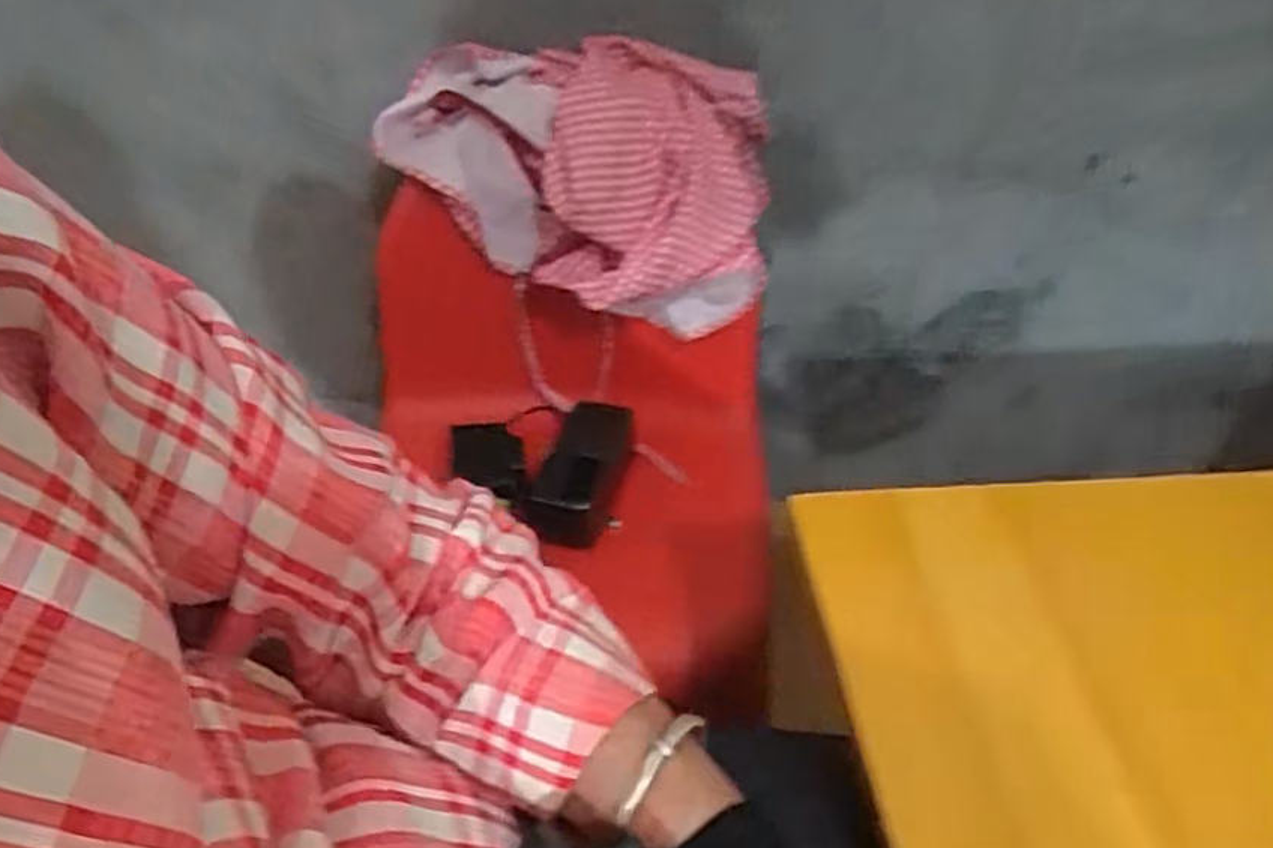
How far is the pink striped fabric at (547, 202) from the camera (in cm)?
72.2
